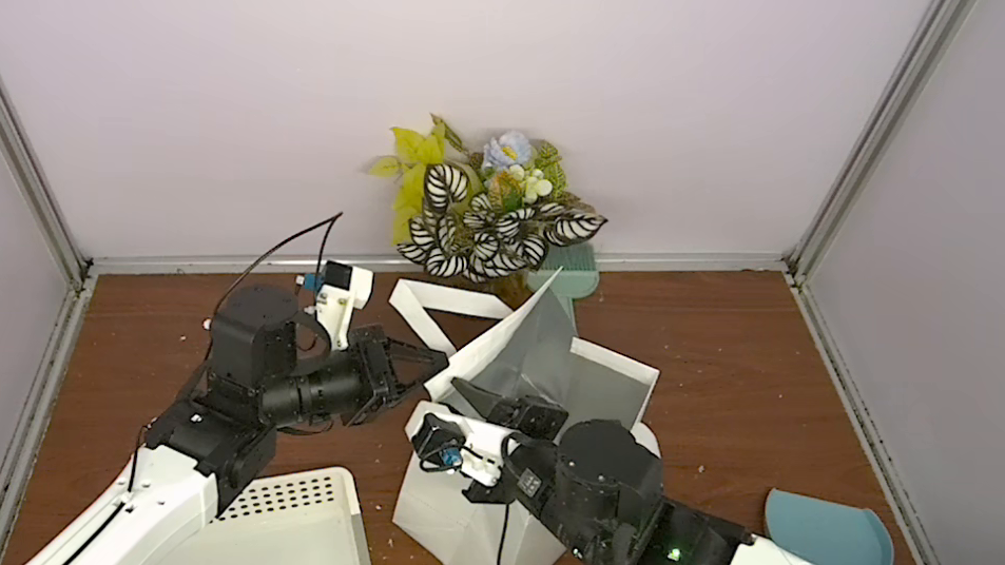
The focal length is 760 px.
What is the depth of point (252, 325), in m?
0.582
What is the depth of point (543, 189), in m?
0.998
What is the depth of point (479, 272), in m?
0.976
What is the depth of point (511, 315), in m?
0.772
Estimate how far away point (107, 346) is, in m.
1.152
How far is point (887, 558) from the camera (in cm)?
90.5
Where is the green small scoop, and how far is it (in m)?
(576, 276), 1.212 m
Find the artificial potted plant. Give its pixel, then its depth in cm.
(491, 213), 94.7 cm
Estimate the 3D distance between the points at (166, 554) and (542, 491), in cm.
28.7
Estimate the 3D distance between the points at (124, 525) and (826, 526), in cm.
83.8
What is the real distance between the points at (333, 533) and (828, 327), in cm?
84.7
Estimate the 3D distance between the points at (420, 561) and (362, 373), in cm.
36.1
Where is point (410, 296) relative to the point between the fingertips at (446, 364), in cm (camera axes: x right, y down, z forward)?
-3.3, -6.6, 3.6
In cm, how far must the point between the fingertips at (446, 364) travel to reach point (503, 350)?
8.7
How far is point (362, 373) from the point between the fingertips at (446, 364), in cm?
10.5
